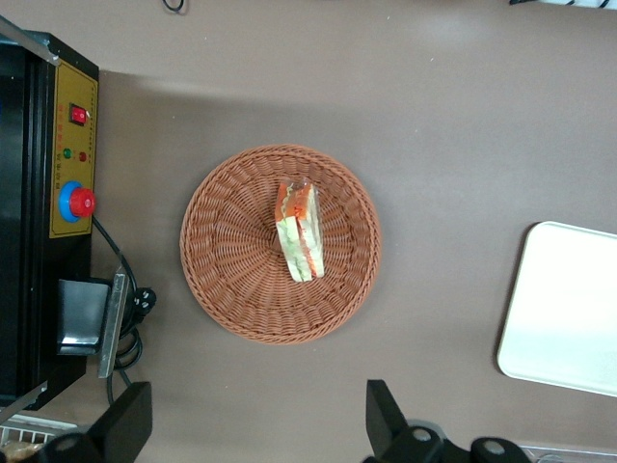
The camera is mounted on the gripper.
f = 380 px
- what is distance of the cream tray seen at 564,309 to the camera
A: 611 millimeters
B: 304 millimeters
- A
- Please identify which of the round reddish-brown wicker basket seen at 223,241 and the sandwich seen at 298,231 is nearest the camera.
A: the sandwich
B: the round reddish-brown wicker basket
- A
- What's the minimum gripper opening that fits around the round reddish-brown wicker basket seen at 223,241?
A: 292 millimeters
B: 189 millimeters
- A
